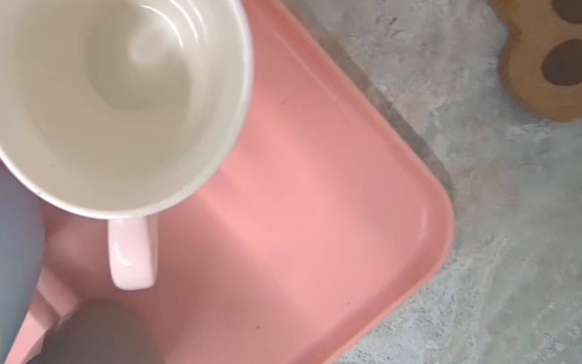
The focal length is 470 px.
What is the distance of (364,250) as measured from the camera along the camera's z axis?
0.28 metres

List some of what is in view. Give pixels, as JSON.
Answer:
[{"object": "pink-handled cup", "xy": [109, 65]}]

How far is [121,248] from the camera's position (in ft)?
0.51

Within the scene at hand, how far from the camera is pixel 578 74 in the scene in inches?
10.78

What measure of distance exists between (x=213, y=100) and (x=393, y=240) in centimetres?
14.9

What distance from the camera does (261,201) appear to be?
0.849 ft

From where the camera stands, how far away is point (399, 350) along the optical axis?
11.82 inches

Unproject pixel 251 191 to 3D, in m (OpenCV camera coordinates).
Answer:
(-0.022, 0.005, 0.256)

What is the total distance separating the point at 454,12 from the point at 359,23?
4.4cm

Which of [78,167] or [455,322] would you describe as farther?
[455,322]

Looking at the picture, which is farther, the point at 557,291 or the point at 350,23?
the point at 557,291

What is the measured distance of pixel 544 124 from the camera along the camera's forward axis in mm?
284

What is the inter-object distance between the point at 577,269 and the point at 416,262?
84 millimetres

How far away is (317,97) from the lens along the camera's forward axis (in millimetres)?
250

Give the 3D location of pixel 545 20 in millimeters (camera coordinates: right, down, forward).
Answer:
(112, -73, 263)

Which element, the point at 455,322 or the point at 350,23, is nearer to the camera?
the point at 350,23

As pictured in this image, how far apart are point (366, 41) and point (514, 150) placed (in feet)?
0.30

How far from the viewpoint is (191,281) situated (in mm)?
261
